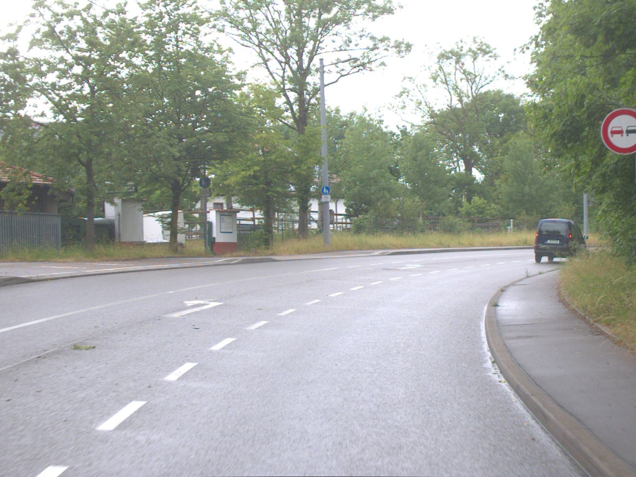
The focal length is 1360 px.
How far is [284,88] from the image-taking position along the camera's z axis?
59.3 metres

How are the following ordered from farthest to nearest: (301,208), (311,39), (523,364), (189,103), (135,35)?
1. (301,208)
2. (311,39)
3. (189,103)
4. (135,35)
5. (523,364)

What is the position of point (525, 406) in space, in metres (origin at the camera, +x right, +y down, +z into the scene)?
(1.74, 1.40, 11.41)

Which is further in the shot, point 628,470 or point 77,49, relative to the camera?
point 77,49

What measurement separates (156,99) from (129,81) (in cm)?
174

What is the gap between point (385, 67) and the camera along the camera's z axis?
232 feet

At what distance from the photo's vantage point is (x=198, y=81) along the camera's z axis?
1810 inches

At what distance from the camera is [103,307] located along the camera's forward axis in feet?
69.5

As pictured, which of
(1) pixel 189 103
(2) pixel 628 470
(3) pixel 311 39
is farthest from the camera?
(3) pixel 311 39

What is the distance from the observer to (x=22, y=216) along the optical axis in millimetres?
42317

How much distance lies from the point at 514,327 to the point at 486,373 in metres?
4.97

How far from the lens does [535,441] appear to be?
9.69 m

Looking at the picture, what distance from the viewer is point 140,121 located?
43.0 metres

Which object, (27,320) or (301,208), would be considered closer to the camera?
(27,320)

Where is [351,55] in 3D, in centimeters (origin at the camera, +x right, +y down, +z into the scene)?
(169, -911, 6801)

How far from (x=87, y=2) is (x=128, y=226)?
1090 centimetres

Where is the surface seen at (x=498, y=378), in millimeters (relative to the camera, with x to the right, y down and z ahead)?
(1813, 1392, 13685)

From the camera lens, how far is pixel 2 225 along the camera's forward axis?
135ft

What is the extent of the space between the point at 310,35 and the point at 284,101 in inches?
130

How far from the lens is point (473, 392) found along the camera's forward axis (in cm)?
1247

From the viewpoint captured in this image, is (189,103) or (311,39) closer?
(189,103)

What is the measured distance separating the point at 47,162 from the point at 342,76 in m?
30.6

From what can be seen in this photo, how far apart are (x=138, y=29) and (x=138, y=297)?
727 inches
